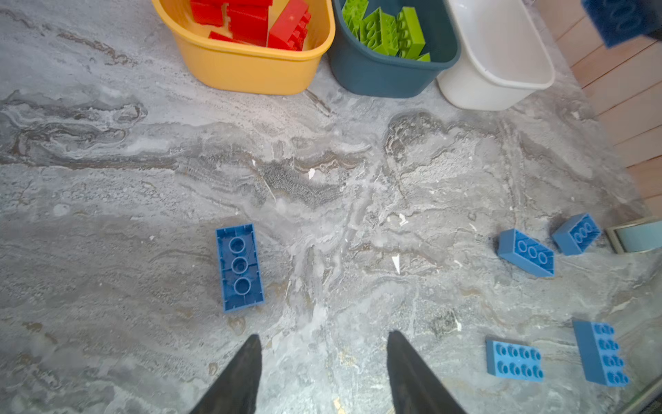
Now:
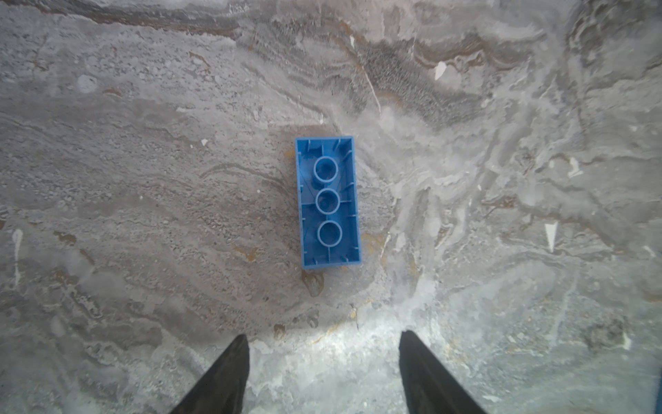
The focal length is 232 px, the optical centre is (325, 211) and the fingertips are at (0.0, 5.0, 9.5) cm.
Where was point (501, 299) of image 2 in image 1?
[372, 312]
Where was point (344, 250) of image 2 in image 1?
[254, 296]
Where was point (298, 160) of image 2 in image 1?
[218, 242]
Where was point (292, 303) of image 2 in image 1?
[222, 344]
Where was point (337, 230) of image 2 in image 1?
[247, 283]
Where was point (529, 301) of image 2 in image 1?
[391, 309]
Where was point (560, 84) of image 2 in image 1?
[385, 172]
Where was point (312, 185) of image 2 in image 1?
[229, 256]
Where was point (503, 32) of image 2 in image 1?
[347, 148]
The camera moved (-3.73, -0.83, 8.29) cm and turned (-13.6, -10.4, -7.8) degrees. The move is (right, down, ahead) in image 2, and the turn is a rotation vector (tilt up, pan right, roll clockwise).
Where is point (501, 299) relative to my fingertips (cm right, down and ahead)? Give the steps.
Same point in image 1: (372, 312)
Lens distortion: small
Without the rotation = (372, 312) rotated by (13.6, 10.4, 7.8) degrees = (402, 263)
Parallax in x = 402 - 501 = -99 px
Pixels from centre = 402 - 325 = 77 px
Depth = (focal length × move right - pixels from centre × move ahead) / parallax = (232 × (-3.73) - 77 × 8.29) / (-99) = (-865.36 - 638.33) / (-99) = -1503.69 / (-99) = 15.2 cm
Right of the camera ≈ 11.6 cm
Down from the camera ≈ 5.4 cm
From the fingertips = (right, down, depth) - fingertips = (11.6, 5.4, 15.2) - (0.0, 5.0, 9.5) = (11.6, 0.4, 5.7) cm
Between the fingers? no
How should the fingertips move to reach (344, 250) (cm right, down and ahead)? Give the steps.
Same point in image 1: (254, 296)
Lens distortion: small
Without the rotation = (254, 296) rotated by (13.6, 10.4, 7.8) degrees = (294, 229)
Parallax in x = 294 - 344 = -50 px
Pixels from centre = 294 - 325 = -31 px
Depth = (focal length × move right - pixels from centre × move ahead) / parallax = (232 × (-3.73) - (-31) × 8.29) / (-50) = (-865.36 - (-256.99)) / (-50) = -608.37 / (-50) = 12.2 cm
Right of the camera ≈ 1.0 cm
Down from the camera ≈ 1.9 cm
From the fingertips = (right, down, depth) - fingertips = (1.0, 1.9, 12.2) - (0.0, 5.0, 9.5) = (1.0, -3.1, 2.7) cm
Between the fingers? no
